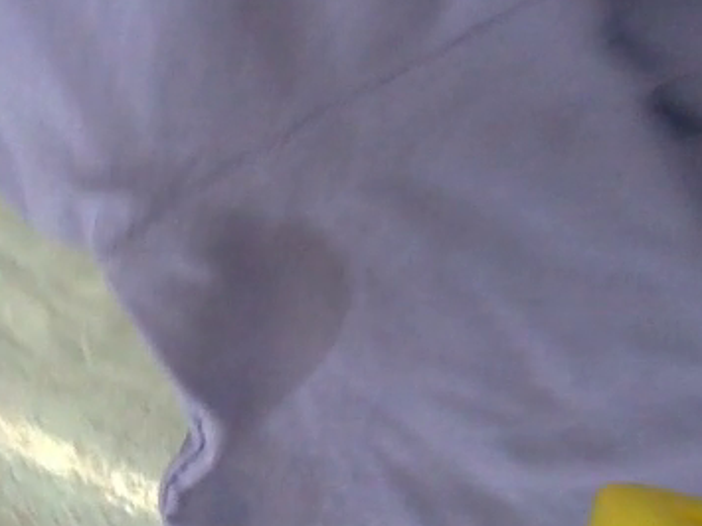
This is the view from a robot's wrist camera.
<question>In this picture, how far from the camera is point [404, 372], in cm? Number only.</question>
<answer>17.6</answer>
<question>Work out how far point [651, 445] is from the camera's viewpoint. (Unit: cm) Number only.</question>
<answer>17.0</answer>
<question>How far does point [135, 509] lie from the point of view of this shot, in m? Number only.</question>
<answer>0.187</answer>
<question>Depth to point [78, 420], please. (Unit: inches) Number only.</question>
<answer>7.4</answer>
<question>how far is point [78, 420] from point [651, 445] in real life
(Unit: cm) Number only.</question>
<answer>13.2</answer>
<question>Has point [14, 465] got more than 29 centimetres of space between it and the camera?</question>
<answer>nope</answer>
